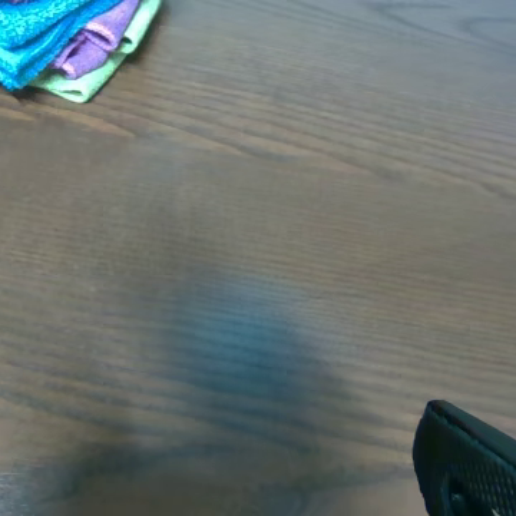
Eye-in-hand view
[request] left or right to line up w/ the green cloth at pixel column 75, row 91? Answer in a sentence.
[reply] From the hand's current position, the green cloth at pixel column 75, row 91 is to the left.
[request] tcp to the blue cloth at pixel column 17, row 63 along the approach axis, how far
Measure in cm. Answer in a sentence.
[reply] The axial distance from the jaws to the blue cloth at pixel column 17, row 63 is 21.1 cm.
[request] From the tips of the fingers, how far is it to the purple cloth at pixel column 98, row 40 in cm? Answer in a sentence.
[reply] The distance separating the purple cloth at pixel column 98, row 40 from the fingertips is 27.1 cm.
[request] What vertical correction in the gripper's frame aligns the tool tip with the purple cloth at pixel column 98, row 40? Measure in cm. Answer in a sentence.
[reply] The TCP, moving up or down in the gripper's own frame to center on the purple cloth at pixel column 98, row 40, needs to go 6.7 cm up.
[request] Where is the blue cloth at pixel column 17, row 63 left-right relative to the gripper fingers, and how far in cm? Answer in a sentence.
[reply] The lateral offset of the blue cloth at pixel column 17, row 63 from the gripper fingertips is 10.1 cm left.
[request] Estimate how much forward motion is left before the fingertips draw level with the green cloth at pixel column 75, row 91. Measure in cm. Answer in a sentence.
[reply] Measured along the approach axis, the fingertips are short of the green cloth at pixel column 75, row 91 by 24.5 cm.
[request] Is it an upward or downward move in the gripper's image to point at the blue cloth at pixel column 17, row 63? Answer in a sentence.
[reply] Going by the hand-eye camera, the hand must shift toward the blue cloth at pixel column 17, row 63 up.
